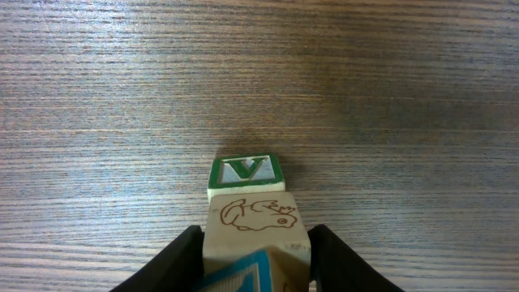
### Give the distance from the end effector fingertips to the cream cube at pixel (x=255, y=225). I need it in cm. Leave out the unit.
1.4

